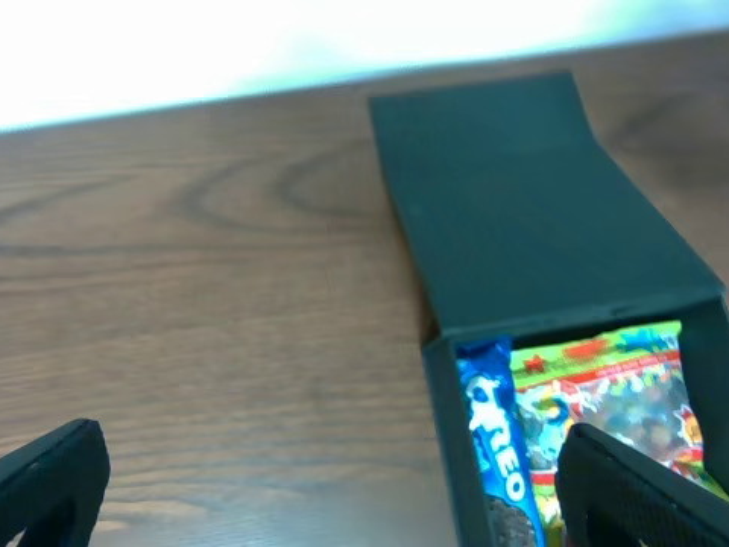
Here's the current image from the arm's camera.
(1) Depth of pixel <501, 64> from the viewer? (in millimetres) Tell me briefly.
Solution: Pixel <501, 64> appears at a camera distance of 492 millimetres.
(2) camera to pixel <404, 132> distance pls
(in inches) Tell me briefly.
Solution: Relative to the camera, pixel <404, 132> sits at a depth of 18.0 inches.
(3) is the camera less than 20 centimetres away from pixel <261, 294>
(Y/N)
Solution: N
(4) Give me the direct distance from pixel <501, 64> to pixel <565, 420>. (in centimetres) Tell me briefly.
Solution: A string stretched from pixel <501, 64> to pixel <565, 420> would measure 33.4 centimetres.
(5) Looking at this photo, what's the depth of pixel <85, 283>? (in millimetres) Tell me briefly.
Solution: The camera is separated from pixel <85, 283> by 399 millimetres.
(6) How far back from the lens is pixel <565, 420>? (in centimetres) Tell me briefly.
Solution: Relative to the camera, pixel <565, 420> sits at a depth of 37.8 centimetres.
